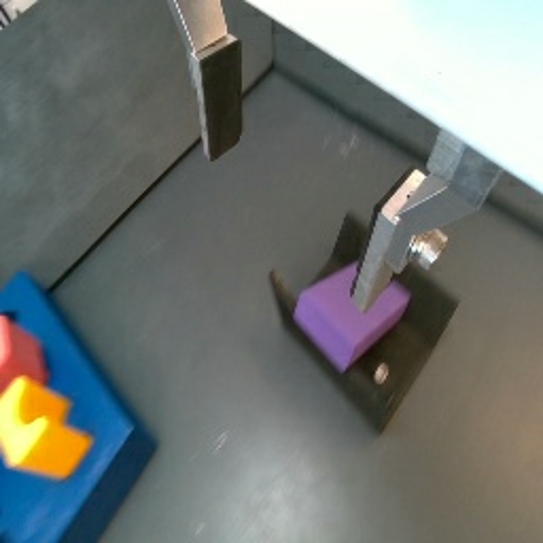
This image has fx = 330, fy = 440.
Query: How far is pixel (68, 469) from me, looking through this camera? (in cm)
Result: 27.1 centimetres
Query: pixel (251, 306) further than 20 centimetres from cam
Result: Yes
Query: closer one? pixel (448, 83) / pixel (145, 261)
Result: Pixel (448, 83)
